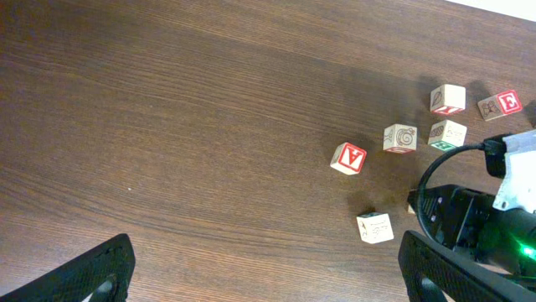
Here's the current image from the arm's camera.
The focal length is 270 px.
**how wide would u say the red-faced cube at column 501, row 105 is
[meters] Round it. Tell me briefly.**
The estimated width of the red-faced cube at column 501, row 105 is 0.03 m.

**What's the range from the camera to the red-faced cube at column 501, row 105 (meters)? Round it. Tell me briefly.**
The camera sees the red-faced cube at column 501, row 105 at a depth of 0.37 m.

